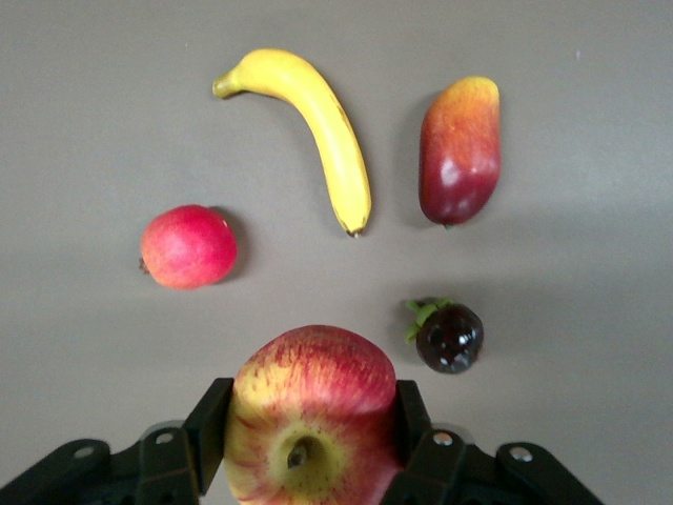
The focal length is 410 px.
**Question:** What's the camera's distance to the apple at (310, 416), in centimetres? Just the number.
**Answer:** 13.5

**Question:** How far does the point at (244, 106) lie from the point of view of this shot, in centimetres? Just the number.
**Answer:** 38.2

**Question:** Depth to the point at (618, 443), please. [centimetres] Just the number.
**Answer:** 38.0

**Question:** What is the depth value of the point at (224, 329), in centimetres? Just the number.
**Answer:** 40.8

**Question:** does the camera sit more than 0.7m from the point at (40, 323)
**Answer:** no

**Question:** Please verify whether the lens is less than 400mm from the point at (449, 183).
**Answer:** yes

